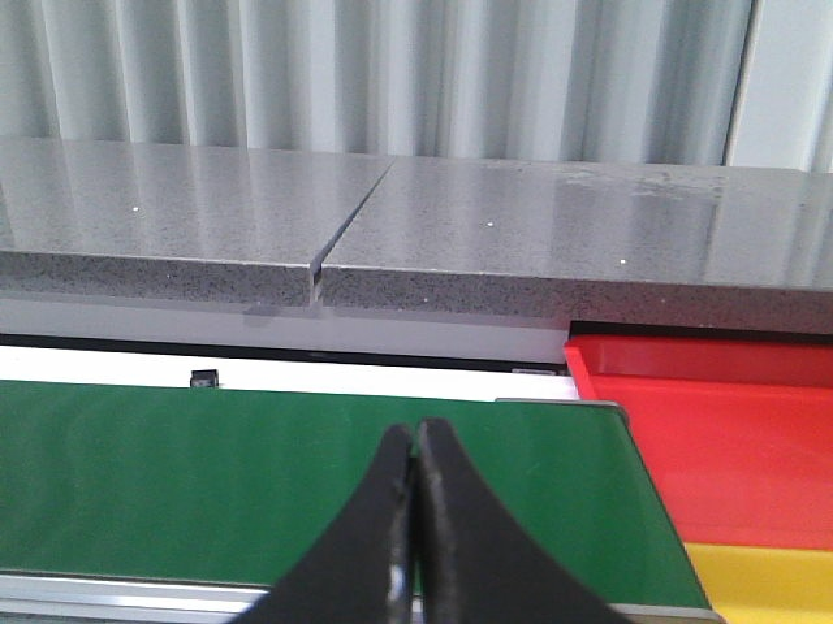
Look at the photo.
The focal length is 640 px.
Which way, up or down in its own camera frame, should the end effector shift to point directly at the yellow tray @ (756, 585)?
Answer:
down
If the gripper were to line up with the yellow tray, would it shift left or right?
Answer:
right
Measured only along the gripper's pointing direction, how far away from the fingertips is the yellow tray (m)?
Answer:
0.163
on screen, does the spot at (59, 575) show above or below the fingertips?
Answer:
below
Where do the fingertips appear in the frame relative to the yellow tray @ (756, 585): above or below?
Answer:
above
